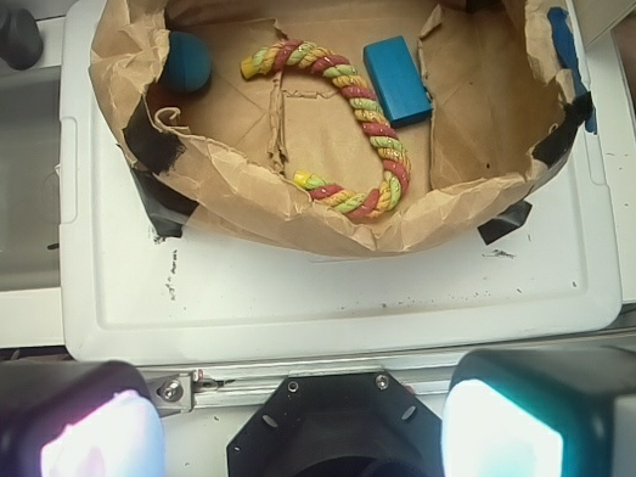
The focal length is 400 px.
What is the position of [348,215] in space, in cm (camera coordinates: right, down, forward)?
(2.1, -1.5, 27.3)

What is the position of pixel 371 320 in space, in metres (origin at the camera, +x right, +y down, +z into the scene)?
(0.038, 0.058, 0.288)

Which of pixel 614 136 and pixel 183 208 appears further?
pixel 614 136

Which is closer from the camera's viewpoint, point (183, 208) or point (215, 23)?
point (183, 208)

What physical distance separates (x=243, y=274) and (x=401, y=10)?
0.23 metres

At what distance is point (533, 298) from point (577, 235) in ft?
0.19

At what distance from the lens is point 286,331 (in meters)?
0.29

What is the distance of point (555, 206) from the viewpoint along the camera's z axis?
302 mm

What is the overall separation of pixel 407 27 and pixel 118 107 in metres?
0.23

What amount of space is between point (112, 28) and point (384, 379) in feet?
0.85

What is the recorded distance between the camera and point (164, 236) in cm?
29.0

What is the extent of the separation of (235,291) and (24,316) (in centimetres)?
17.4

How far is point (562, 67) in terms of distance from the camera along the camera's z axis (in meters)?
0.18

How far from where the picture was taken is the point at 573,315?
0.962 ft

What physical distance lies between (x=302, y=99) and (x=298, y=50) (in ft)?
0.11

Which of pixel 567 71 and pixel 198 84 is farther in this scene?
pixel 198 84

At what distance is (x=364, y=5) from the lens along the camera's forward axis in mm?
303

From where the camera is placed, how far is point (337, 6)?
0.990 feet

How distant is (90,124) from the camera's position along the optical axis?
0.973 ft

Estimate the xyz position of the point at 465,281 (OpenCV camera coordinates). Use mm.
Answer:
(106, 31, 294)

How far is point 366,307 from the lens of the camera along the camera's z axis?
28.9cm
